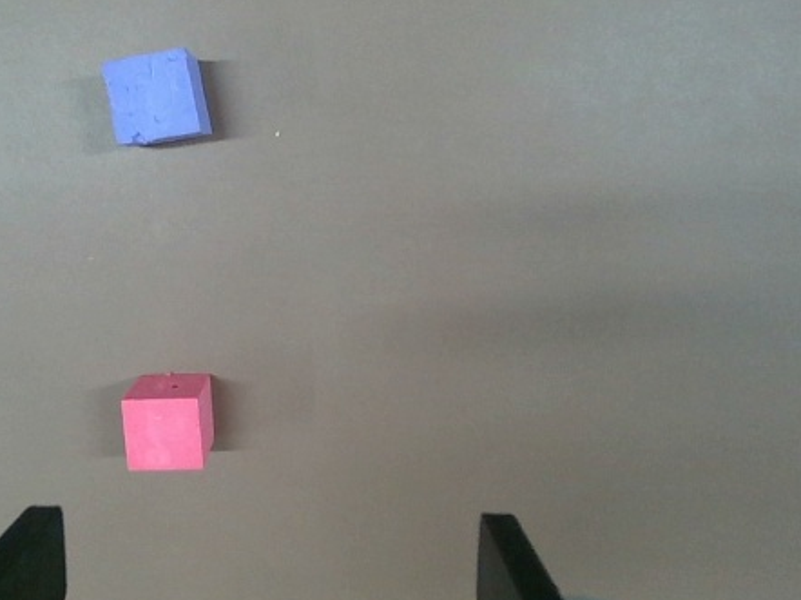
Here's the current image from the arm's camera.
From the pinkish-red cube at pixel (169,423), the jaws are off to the right as seen in the photo.
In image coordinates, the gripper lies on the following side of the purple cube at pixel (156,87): right.
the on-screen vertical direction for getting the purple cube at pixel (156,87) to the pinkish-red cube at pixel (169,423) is down
